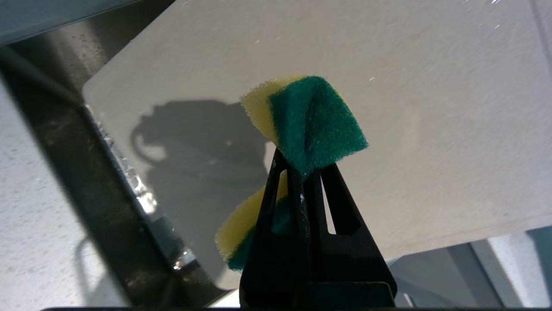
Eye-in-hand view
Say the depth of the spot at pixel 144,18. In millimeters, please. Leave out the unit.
424
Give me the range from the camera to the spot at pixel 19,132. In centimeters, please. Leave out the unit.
33
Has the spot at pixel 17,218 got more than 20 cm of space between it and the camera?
yes
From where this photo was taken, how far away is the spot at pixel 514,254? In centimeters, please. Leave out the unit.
47
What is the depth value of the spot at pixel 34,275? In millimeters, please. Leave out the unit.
312
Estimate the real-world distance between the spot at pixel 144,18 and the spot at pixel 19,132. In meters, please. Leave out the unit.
0.23
